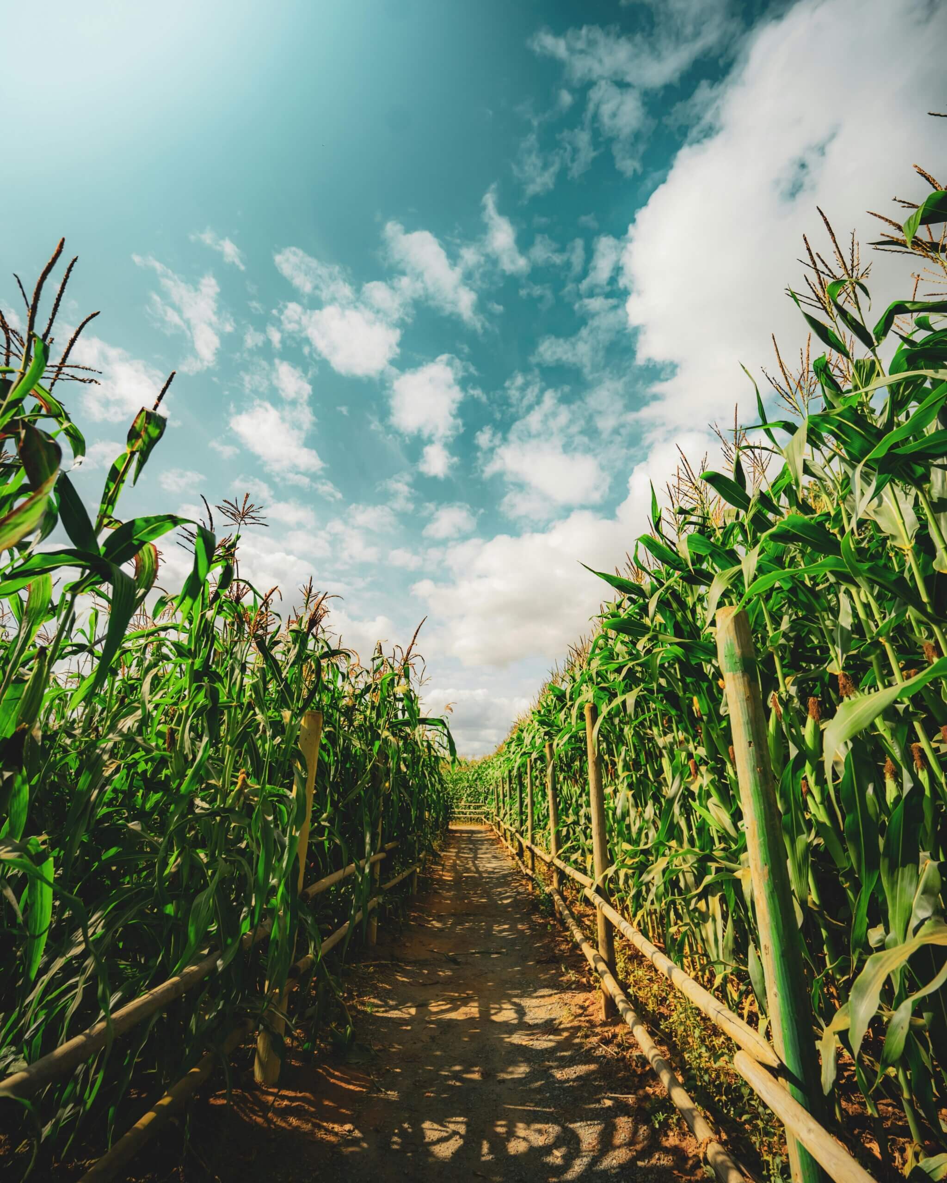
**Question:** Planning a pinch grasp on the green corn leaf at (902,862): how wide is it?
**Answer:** 0.09 m

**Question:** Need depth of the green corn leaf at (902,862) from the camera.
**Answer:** 1.60 m

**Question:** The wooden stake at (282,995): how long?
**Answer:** 1.66 m

